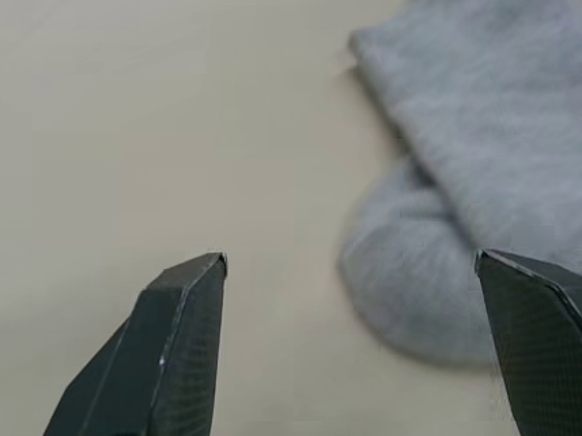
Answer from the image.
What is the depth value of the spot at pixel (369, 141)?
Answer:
about 20.3 centimetres
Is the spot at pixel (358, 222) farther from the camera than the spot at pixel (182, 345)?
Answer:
yes
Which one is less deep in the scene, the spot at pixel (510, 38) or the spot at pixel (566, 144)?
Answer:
the spot at pixel (566, 144)
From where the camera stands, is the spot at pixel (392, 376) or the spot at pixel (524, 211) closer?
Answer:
the spot at pixel (392, 376)
